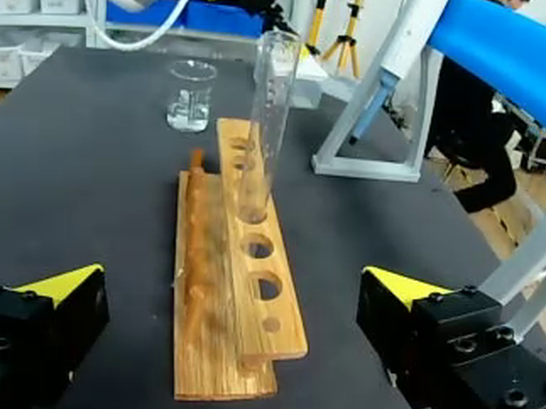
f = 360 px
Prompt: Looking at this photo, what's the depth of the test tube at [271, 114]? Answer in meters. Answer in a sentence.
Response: From where the picture was taken, the test tube at [271, 114] is about 0.191 m away.

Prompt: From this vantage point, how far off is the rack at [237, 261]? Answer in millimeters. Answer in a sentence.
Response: Looking through the camera, the rack at [237, 261] is about 212 mm away.

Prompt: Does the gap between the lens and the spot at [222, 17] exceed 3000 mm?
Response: No

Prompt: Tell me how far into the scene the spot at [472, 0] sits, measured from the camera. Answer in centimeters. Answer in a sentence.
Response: The camera is separated from the spot at [472, 0] by 25.4 cm.

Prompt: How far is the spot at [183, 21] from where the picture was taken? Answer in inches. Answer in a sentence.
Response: From the lens, the spot at [183, 21] is about 63.6 in away.

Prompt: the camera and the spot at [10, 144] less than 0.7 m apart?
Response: Yes

